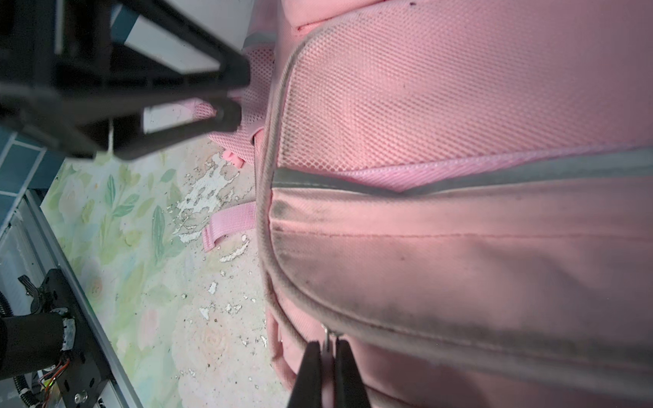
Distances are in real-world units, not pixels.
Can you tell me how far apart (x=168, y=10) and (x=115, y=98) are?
0.155 ft

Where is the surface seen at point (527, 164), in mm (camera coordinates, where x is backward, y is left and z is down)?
(-92, -72, -13)

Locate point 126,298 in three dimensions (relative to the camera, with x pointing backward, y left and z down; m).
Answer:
(-0.315, 0.247, 0.110)

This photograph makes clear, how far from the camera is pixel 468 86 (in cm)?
10.6

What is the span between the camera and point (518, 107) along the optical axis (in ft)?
0.32

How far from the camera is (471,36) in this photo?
112 mm

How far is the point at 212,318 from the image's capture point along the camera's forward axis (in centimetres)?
25.8

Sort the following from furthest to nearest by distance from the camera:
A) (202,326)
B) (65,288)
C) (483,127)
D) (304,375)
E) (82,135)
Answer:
1. (65,288)
2. (202,326)
3. (82,135)
4. (483,127)
5. (304,375)

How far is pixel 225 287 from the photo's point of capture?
0.26m

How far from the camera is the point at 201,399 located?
0.806ft

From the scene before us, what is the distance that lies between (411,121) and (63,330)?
46.0 centimetres

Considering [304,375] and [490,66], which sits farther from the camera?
[490,66]

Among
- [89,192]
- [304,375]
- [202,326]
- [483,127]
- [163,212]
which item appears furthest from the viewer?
[89,192]

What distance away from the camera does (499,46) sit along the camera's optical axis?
0.351 ft

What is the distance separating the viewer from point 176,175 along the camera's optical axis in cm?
32.0

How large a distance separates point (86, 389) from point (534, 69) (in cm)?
48.6

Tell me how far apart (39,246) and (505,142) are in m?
0.64

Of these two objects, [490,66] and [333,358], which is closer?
[333,358]

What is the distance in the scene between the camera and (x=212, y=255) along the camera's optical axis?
0.27 meters

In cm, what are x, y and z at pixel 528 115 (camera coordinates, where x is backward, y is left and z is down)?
(-9.5, -7.4, -3.0)

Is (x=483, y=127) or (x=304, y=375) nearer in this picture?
(x=304, y=375)

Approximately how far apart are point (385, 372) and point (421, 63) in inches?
4.93

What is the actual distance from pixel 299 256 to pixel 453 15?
124 millimetres
